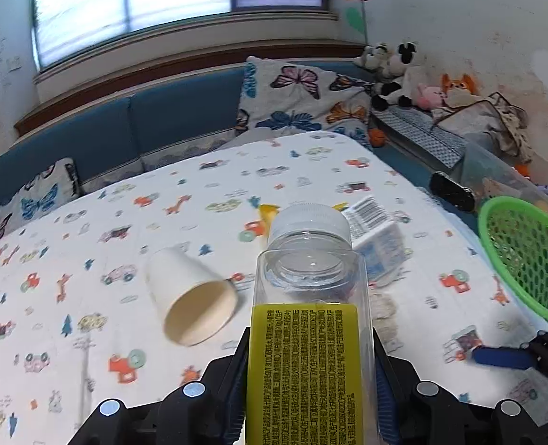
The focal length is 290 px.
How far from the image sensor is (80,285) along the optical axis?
32.3 cm

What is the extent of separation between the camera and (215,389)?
76 mm

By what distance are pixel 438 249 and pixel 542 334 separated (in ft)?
0.60

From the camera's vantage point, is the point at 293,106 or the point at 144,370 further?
the point at 293,106

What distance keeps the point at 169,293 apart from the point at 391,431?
20.5cm

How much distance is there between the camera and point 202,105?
1.14m

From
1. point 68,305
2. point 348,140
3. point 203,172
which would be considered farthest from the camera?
point 348,140

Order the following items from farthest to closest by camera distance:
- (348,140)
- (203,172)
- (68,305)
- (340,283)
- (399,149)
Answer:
1. (399,149)
2. (348,140)
3. (203,172)
4. (68,305)
5. (340,283)

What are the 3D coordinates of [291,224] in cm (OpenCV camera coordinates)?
(0.7, 0.1, 12.7)

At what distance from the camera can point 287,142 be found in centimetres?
58.1

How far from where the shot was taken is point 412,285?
28.9 centimetres

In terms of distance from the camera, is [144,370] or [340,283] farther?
[144,370]

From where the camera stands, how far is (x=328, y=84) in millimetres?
1159

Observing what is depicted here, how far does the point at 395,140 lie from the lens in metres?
1.23

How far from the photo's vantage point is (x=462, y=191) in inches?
32.63

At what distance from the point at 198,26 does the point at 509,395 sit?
206.8cm

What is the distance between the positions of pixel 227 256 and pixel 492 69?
1.22 m

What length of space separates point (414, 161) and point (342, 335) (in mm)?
1250

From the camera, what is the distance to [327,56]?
4.781 feet

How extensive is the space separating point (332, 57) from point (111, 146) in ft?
3.99

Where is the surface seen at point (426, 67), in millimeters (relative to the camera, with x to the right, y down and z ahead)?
(690, -772, 1112)

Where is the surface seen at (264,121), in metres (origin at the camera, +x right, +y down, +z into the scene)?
(-0.046, -0.411, 1.139)

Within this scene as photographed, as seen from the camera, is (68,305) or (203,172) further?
(203,172)
